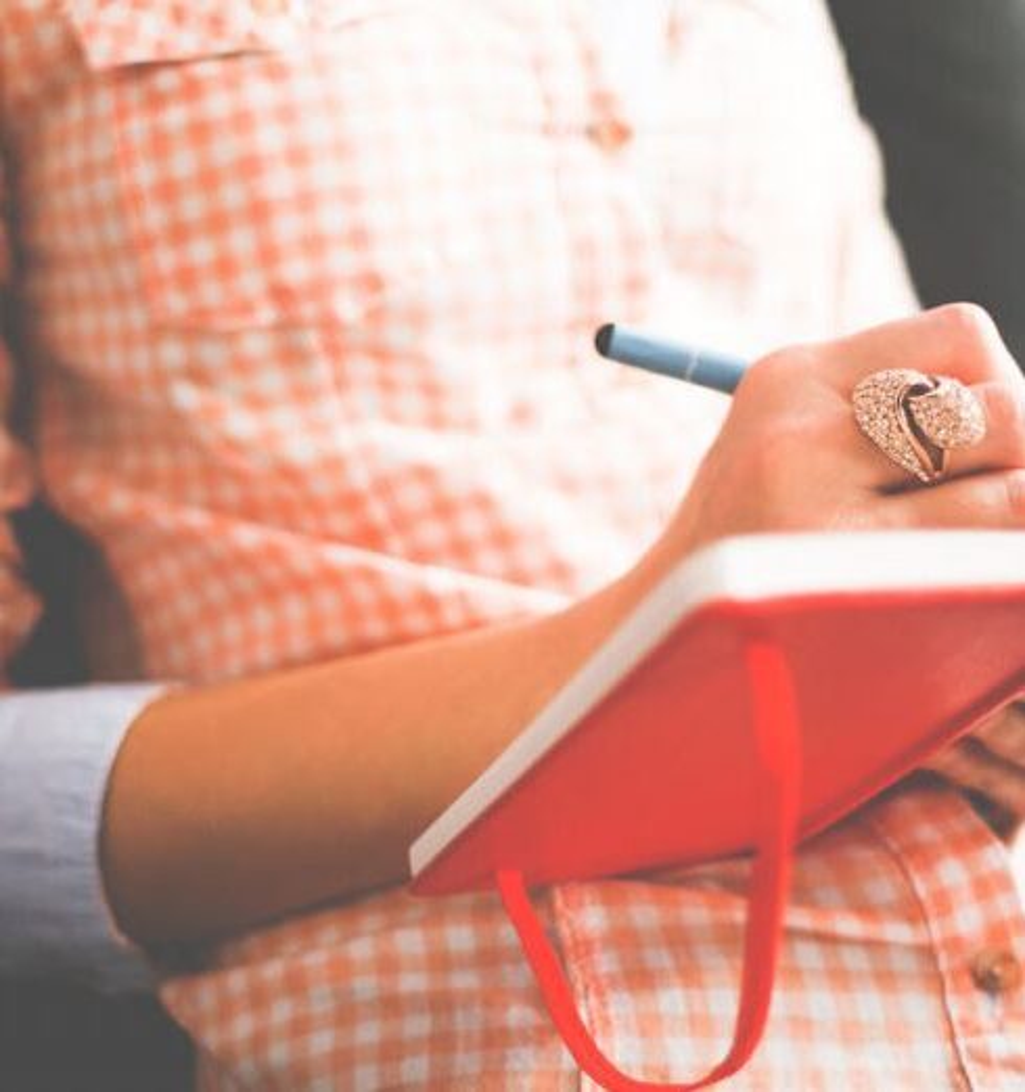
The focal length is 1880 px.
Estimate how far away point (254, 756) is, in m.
0.493
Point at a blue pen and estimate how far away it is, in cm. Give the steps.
Location: (670, 358)
Endpoints: (595, 337), (739, 377)
Apparent size = sqrt((739 - 595)**2 + (377 - 337)**2) = 149 px
True size ~ 3.8 cm
Depth = focal length * true size / apparent size = 1880 * 3.8 / 149 = 47.9 cm
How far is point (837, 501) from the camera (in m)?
0.412
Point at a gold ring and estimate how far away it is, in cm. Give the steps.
Location: (917, 419)
Endpoints: (852, 396), (980, 440)
Apparent size = sqrt((980 - 852)**2 + (440 - 396)**2) = 135 px
True size ~ 2.9 cm
Depth = focal length * true size / apparent size = 1880 * 2.9 / 135 = 40.4 cm
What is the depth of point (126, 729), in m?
0.512
